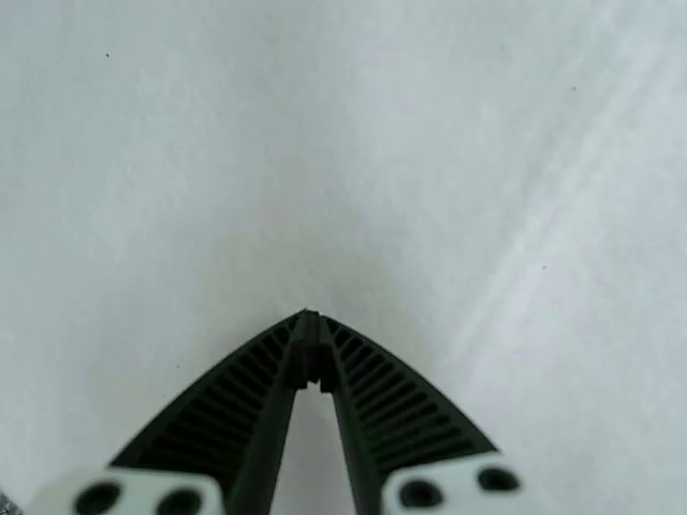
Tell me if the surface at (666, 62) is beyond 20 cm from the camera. No.
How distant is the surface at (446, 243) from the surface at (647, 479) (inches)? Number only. 3.0
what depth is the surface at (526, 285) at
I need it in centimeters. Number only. 13.1
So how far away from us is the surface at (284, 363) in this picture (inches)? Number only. 4.2
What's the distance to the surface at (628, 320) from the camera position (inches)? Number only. 4.8
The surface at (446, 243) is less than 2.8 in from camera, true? No.
